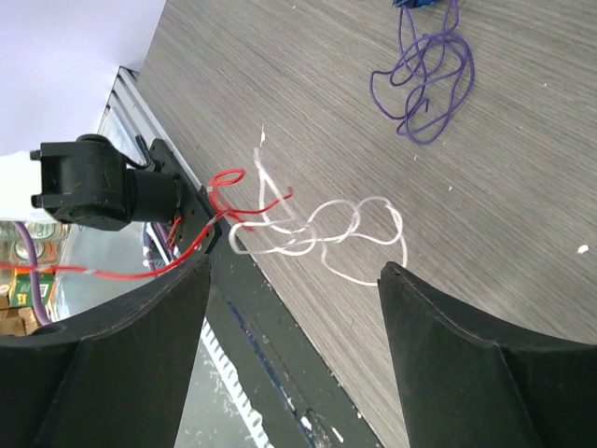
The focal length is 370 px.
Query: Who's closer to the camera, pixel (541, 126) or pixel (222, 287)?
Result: Pixel (541, 126)
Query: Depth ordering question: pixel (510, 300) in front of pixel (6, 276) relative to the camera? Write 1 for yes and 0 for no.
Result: 1
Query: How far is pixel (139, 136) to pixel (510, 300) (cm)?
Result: 48 centimeters
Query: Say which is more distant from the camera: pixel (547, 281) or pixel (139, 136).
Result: Pixel (139, 136)
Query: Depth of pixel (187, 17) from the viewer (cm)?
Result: 48 centimeters
